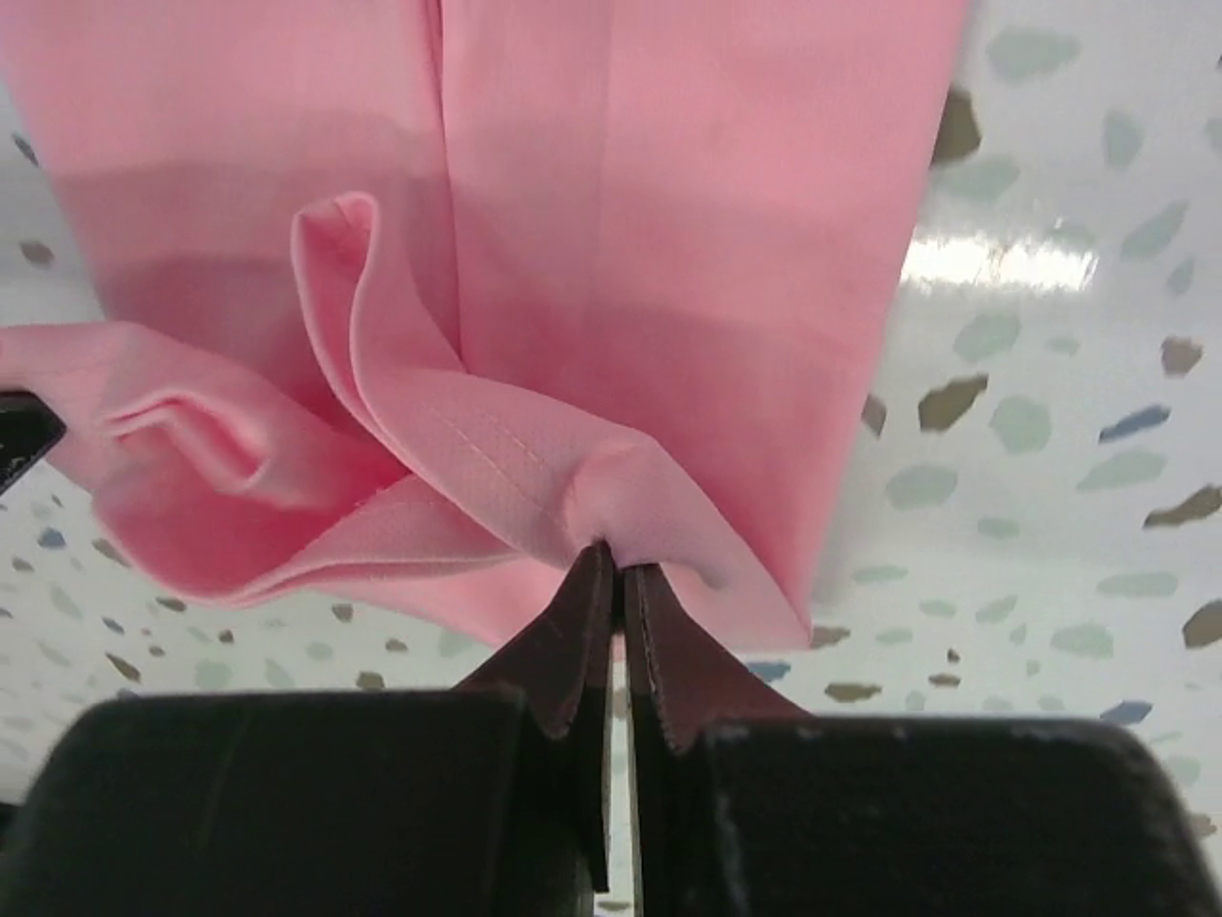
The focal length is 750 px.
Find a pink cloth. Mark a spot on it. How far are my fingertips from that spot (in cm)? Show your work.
Where the fingertips would meet: at (619, 561), depth ≈ 14.9 cm
Pink cloth: at (482, 287), depth ≈ 19.6 cm
Forward = object depth − fingertip depth = 19.6 − 14.9 = 4.7 cm
Right of the fingertips ≈ -3.6 cm
Down from the fingertips ≈ -6.6 cm
Total distance = √(forward² + right² + down²) = √(4.7² + (-3.6)² + (-6.6)²) = 8.9 cm
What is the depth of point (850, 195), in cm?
16.7
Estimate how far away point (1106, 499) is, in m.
0.205
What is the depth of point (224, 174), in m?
0.190
